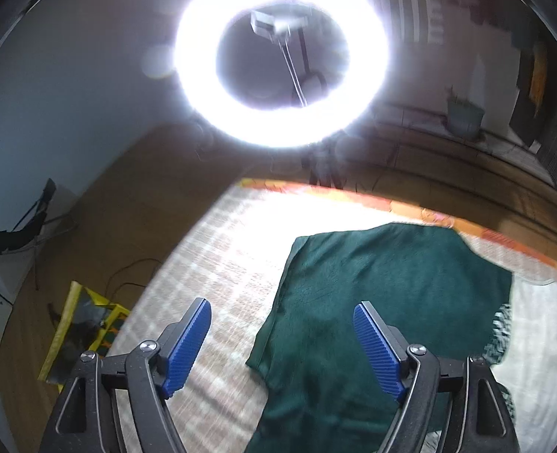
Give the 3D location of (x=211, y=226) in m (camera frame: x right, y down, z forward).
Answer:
(-0.108, -0.001, 0.361)

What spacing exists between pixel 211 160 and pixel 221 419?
113.5 cm

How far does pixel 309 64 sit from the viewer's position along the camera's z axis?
226 millimetres

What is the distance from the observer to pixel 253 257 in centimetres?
29.9

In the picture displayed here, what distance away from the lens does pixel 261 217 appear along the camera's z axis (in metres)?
0.345

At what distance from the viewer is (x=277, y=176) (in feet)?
2.971

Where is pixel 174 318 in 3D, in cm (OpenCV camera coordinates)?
(-13.7, 11.9, 26.0)

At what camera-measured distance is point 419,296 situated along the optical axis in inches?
7.99

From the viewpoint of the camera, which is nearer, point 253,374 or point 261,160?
point 253,374

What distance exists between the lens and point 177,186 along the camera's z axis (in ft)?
3.414

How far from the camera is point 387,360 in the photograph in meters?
0.069

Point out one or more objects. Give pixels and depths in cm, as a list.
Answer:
- shirt [389, 279]: 22.5 cm

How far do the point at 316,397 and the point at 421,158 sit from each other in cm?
98.4

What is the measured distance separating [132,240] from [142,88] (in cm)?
167.6

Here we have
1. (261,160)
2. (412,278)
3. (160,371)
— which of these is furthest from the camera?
(261,160)

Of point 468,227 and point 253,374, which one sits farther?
point 468,227

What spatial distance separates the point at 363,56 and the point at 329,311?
0.317 m

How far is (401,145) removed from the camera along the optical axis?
886 mm
